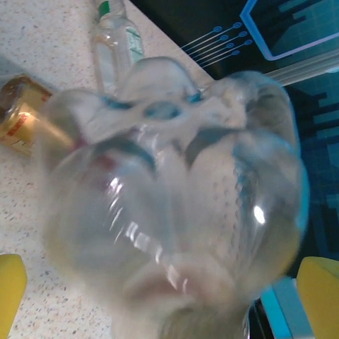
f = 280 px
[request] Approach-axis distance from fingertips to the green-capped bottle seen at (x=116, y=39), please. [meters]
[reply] ~0.350 m
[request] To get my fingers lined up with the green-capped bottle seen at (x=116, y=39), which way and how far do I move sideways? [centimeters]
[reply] left 6.4 cm
